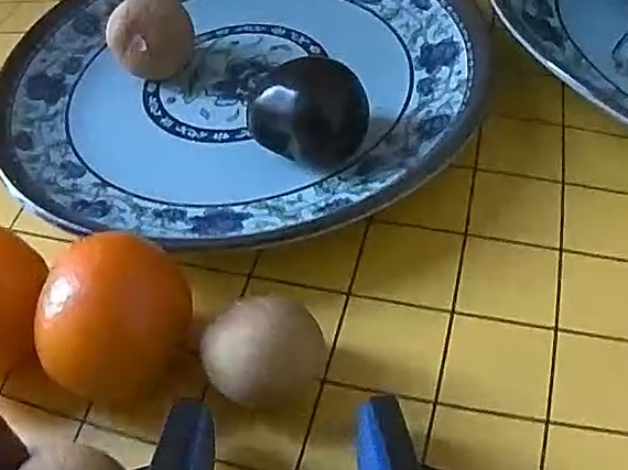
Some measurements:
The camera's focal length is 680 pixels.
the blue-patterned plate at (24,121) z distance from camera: 18.8 centimeters.
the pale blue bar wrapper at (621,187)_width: Not found.
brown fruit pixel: (151,33)
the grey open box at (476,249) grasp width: Grey open box not found.
